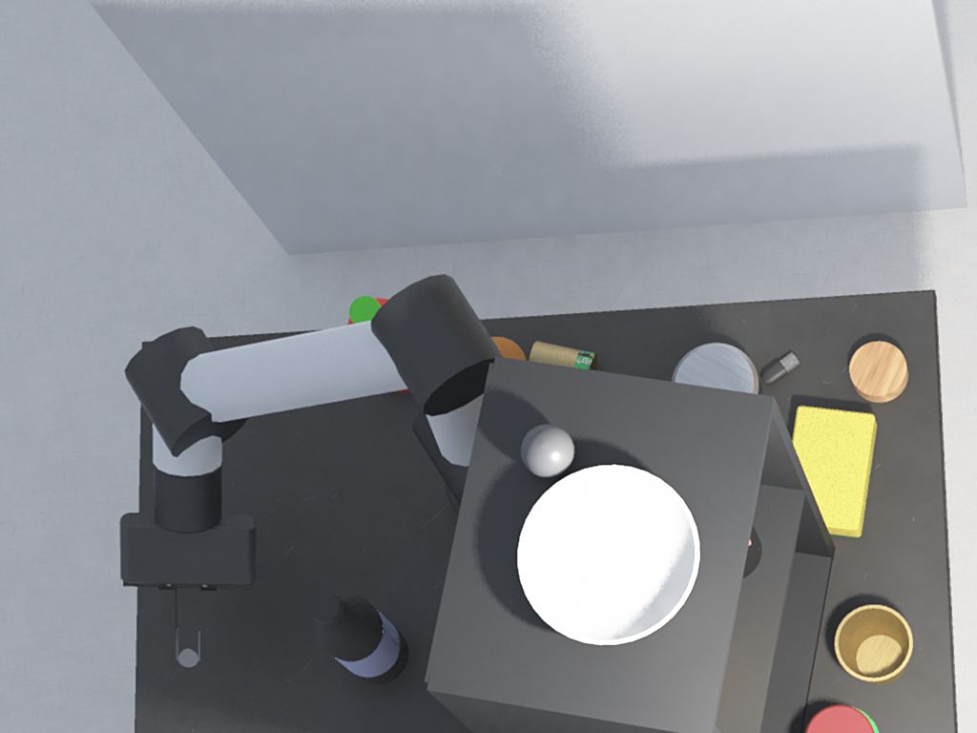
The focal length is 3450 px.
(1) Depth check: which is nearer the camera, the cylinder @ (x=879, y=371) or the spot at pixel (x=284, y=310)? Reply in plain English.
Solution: Of the cylinder @ (x=879, y=371) and the spot at pixel (x=284, y=310), the lower depth value goes to the cylinder @ (x=879, y=371).
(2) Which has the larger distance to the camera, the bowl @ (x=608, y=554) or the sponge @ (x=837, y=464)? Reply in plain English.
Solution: From the camera's viewpoint, the farther of the bowl @ (x=608, y=554) and the sponge @ (x=837, y=464) is the sponge.
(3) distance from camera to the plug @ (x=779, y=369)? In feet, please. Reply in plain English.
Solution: Along the camera's viewing axis, the plug @ (x=779, y=369) is 11.0 feet out.
